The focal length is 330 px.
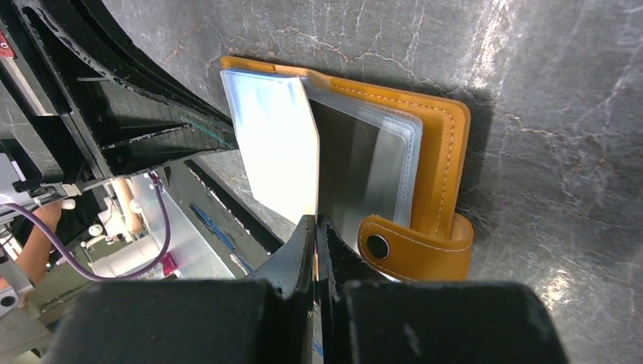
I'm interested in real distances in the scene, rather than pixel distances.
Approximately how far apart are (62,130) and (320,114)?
0.135m

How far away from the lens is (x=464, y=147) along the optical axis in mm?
103

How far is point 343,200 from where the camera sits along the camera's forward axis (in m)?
0.166

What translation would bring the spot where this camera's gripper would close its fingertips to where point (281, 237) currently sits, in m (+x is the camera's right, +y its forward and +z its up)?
(-0.028, 0.105, -0.025)

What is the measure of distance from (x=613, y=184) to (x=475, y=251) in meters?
0.050

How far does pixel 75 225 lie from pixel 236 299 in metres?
1.638

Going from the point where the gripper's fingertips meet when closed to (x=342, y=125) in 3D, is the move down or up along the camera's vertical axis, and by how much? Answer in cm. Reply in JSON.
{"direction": "up", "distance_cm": 4.2}

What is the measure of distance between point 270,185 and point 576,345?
15.9 centimetres

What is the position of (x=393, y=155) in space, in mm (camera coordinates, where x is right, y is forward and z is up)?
(28, 124, 11)

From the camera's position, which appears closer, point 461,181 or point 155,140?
point 461,181

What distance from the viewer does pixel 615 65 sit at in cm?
7.3

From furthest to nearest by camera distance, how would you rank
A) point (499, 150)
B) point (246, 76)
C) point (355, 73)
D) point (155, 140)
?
point (155, 140) → point (246, 76) → point (355, 73) → point (499, 150)

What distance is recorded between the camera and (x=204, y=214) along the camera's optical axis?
0.392 meters

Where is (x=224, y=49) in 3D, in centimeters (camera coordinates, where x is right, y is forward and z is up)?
(-5.9, 20.2, 8.3)

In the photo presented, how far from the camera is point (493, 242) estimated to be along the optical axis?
0.115 metres

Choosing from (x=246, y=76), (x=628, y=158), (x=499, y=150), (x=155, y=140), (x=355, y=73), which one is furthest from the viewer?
(x=155, y=140)

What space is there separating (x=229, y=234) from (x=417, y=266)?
10.84 inches

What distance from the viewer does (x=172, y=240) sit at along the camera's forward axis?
66.0 centimetres

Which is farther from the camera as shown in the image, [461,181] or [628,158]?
[461,181]

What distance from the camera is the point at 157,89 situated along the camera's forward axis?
0.582 ft

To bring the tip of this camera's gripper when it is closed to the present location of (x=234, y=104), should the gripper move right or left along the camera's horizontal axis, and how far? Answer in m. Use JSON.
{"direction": "left", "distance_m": 0.049}

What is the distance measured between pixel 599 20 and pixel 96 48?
0.615ft

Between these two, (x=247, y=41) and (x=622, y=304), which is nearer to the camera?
(x=622, y=304)

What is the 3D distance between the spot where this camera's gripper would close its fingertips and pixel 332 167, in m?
0.029

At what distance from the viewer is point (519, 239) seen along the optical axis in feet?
0.354

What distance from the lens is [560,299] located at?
0.105 m

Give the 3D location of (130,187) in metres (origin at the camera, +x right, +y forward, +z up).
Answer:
(-0.499, 0.855, -0.011)
